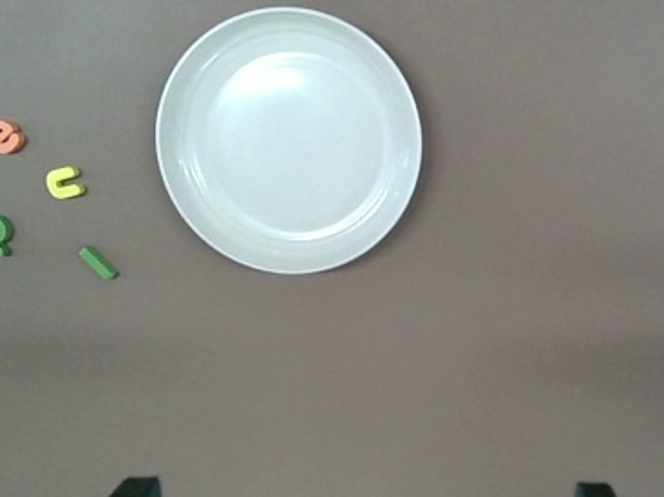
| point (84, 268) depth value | 0.601 metres |
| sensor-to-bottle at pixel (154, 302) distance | no bottle in view |
